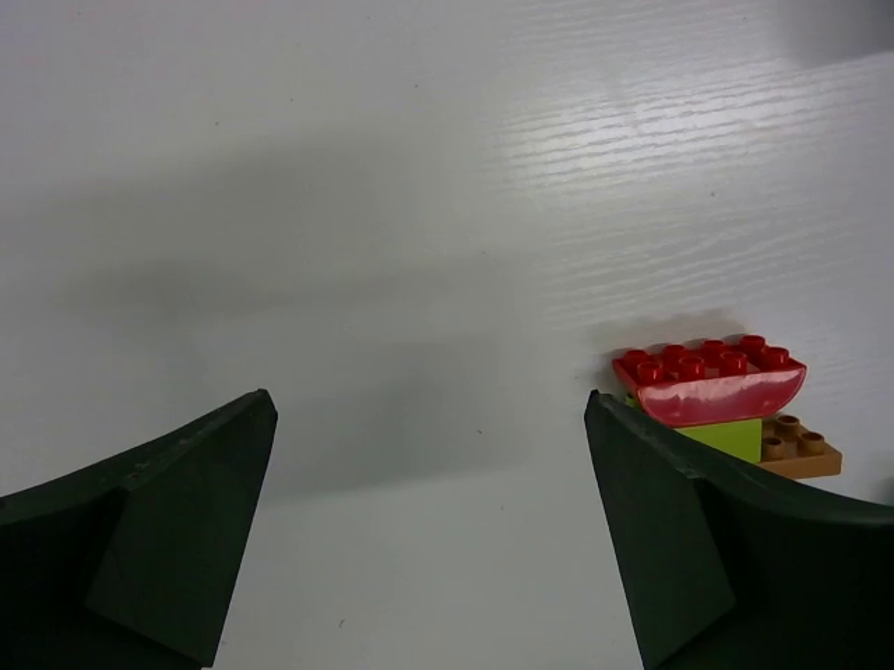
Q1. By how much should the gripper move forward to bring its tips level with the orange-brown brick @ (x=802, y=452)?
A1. 1.9 centimetres

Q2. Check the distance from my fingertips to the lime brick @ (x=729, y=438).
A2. 12.7 centimetres

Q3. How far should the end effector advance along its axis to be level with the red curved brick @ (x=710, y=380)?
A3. 3.4 centimetres

